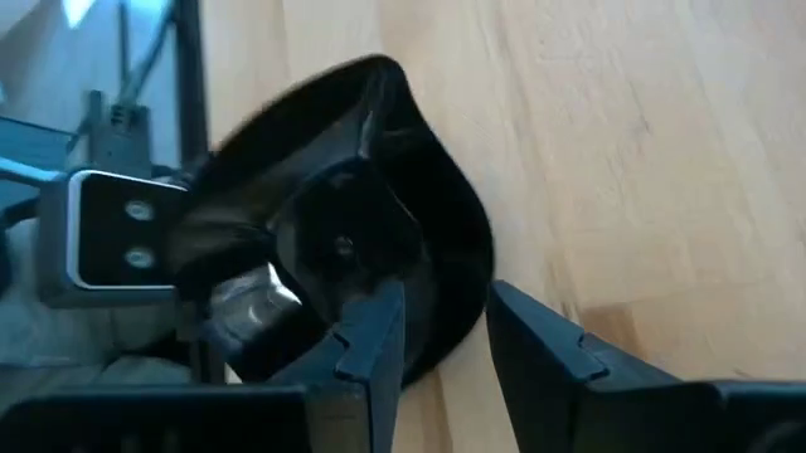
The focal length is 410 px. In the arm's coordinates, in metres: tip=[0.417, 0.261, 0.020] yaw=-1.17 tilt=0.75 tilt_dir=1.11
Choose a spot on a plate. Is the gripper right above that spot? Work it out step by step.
Plate: pixel (416, 203)
Going straight down, the gripper lands at: (462, 298)
Error right in the picture ≈ -0.007 m
Error up in the picture ≈ 0.026 m
Picture right, in the arm's axes = (cos(yaw), sin(yaw)) = (cos(-1.17), sin(-1.17)) = (0.390, -0.921)
Picture up, in the arm's axes = (-sin(yaw), cos(yaw)) = (0.921, 0.390)
Move = error right · picture right + error up · picture up = -0.007 · (0.390, -0.921) + 0.026 · (0.921, 0.390) = (0.021, 0.017) m
Target = tip + move = (0.417, 0.261) + (0.021, 0.017) = (0.438, 0.278) m
Distance to move = √(0.021² + 0.017²) = 0.027 m
Lined up (within 0.02 m)? 0.027 ≥ 0.02, so no
